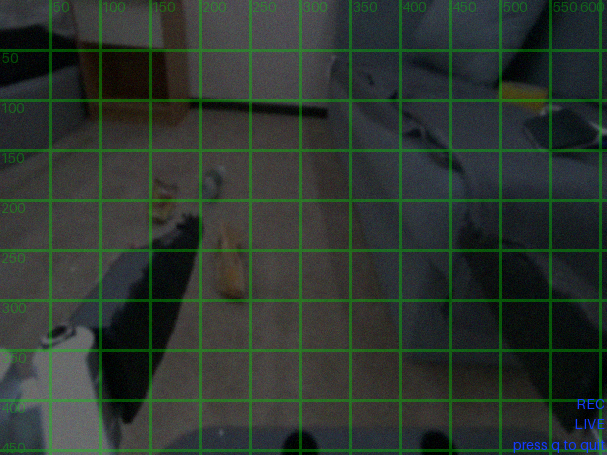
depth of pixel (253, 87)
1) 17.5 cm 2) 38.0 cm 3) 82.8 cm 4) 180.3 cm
4
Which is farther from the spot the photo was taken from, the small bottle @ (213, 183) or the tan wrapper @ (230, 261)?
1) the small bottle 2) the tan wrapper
1
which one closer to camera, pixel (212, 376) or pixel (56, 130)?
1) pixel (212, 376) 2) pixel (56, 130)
1
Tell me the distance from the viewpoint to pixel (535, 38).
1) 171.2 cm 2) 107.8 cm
2
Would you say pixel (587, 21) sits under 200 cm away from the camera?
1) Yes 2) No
1
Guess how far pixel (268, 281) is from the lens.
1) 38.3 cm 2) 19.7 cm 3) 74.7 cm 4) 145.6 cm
3
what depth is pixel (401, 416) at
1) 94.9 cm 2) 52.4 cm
2
